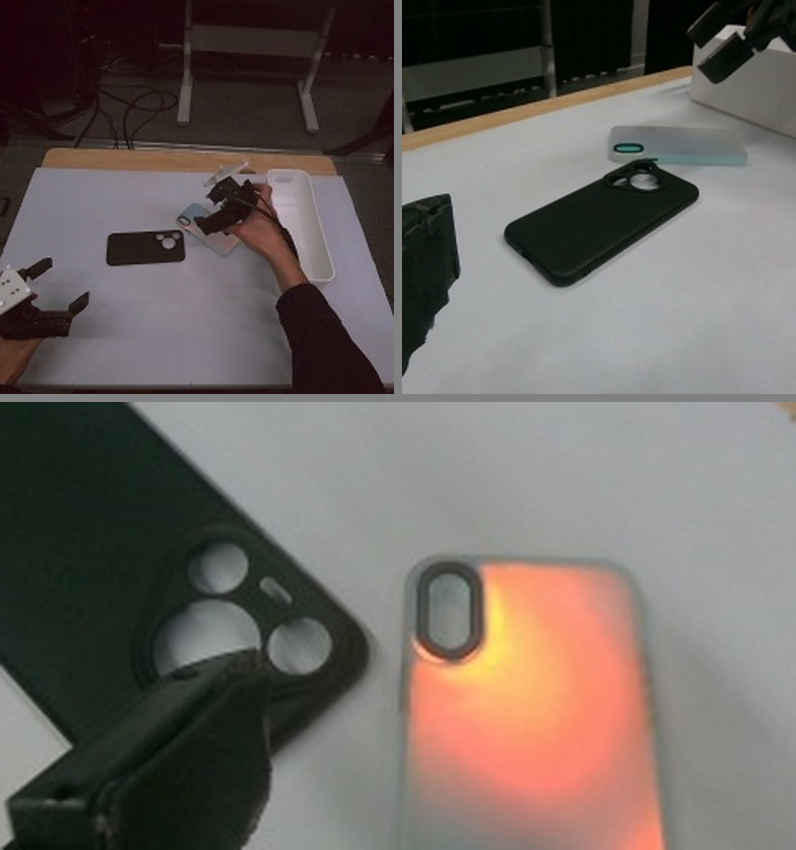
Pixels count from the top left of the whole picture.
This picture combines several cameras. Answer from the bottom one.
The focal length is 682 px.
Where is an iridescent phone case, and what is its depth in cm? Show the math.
Location: (540, 791)
Edges: (406, 793), (659, 793)
Size in pixels = 659 - 406 = 253 px
Physical size ≈ 7.4 cm
Distance = focal length · physical size / size in pixels = 682 · 7.4 / 253 = 19.9 cm
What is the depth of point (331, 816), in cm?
18.8
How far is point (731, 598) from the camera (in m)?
0.230
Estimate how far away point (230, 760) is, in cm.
7.9
